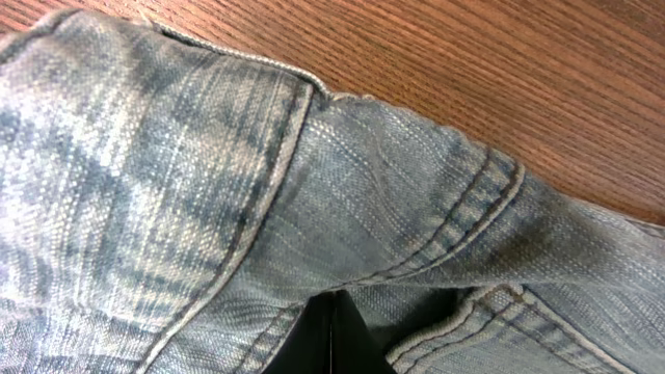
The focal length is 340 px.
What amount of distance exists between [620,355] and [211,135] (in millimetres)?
167

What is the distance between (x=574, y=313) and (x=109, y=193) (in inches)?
6.15

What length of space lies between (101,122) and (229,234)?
0.145 feet

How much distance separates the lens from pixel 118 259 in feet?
0.308

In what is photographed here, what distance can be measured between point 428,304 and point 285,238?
0.184ft

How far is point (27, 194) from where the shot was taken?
0.086m

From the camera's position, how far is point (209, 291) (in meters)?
0.101

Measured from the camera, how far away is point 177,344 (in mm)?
106

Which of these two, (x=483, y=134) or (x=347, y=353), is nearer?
(x=347, y=353)

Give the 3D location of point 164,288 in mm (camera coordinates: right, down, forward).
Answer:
(-50, 30, 99)

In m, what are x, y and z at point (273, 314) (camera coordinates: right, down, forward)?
(-0.019, 0.041, 0.108)

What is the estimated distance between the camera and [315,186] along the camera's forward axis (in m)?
0.099

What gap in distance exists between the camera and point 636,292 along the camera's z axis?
0.119 m

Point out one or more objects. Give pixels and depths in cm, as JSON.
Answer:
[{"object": "seams", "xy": [469, 208], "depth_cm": 10.7}]

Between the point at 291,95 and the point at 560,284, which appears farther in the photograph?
the point at 560,284

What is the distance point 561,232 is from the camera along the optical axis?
0.112 metres

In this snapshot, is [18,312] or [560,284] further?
[560,284]

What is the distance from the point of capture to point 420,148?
0.103 m
